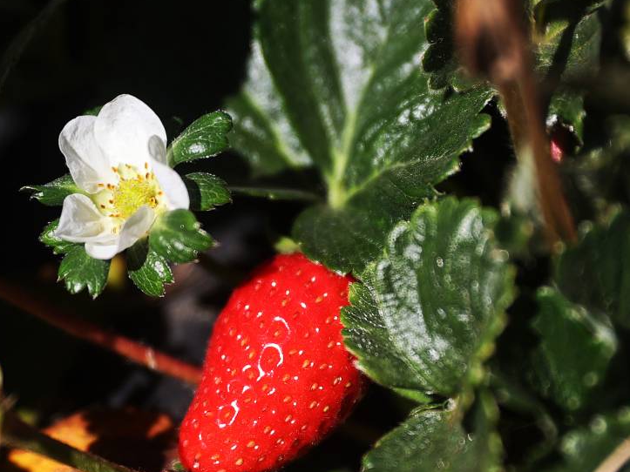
<question>What's the green serrated leaf at pixel 432,301's width?</question>
<answer>Probably around 0.027m.</answer>
<question>what depth is the green serrated leaf at pixel 432,301 at</question>
<answer>It's 0.197m away.</answer>
